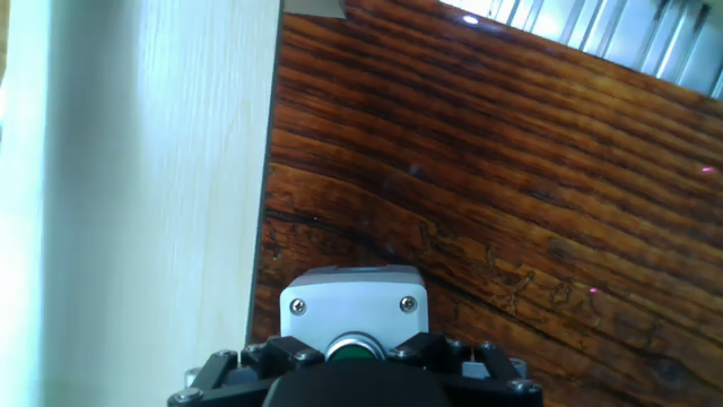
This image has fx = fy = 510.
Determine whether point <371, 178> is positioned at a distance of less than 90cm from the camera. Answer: yes
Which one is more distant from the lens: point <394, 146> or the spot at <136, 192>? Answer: point <394, 146>
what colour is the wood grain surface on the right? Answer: It's a dark reddish brown.
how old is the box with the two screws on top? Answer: Can't tell its age from a photo.
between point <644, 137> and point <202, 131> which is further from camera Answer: point <644, 137>
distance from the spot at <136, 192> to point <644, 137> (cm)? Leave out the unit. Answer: 48.3
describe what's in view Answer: A wrist camera view looks down past black gripper fingers at a light grey box with two screws and a green round button, on a glossy dark wood surface beside a pale board, with a ribbed metallic-looking strip at the top right.
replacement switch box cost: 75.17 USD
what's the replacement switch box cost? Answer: 75.17 USD
